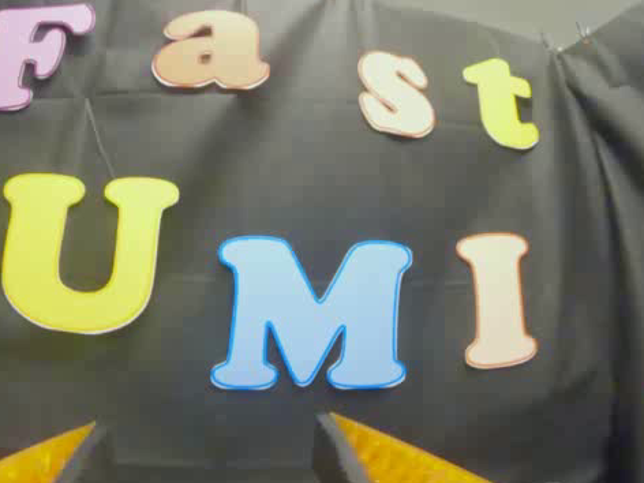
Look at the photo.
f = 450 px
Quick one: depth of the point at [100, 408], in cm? ~67 centimetres
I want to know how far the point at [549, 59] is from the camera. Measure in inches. ~34 inches
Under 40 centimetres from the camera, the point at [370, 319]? no
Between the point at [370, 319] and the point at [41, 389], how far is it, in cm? ~64 centimetres
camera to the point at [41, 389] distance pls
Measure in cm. ~64 centimetres
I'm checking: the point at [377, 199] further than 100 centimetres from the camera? no
